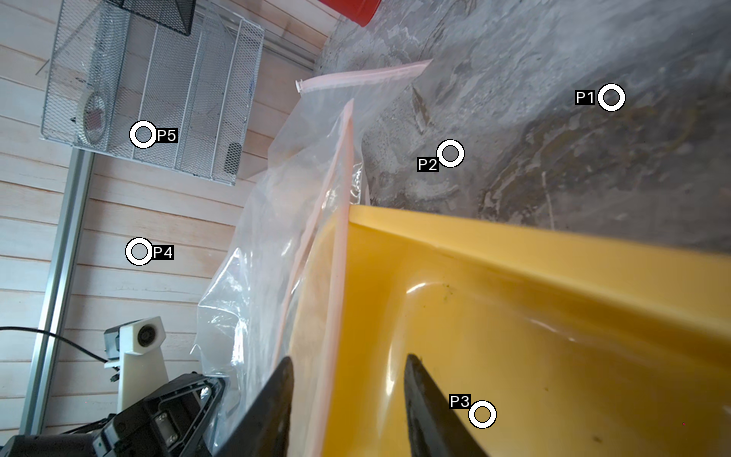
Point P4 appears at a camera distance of 62.2 centimeters.
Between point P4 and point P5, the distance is 27.0 centimeters.
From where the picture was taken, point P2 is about 16.8 centimeters away.
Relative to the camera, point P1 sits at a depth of 9.6 centimeters.
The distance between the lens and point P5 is 51.9 centimeters.
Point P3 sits 11.6 centimeters from the camera.
